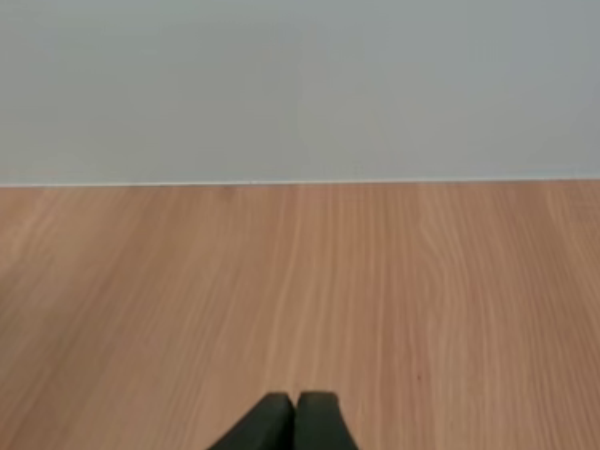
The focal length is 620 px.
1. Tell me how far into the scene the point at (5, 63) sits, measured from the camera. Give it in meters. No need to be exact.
The depth is 0.41 meters.
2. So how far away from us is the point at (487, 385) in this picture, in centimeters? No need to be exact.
Roughly 27 centimeters from the viewpoint.
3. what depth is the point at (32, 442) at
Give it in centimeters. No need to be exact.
That's 27 centimeters.
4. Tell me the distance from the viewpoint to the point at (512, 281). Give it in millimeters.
That's 328 millimeters.
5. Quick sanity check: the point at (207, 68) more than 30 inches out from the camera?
no
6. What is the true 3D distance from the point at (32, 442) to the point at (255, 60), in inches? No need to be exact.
Close to 10 inches.
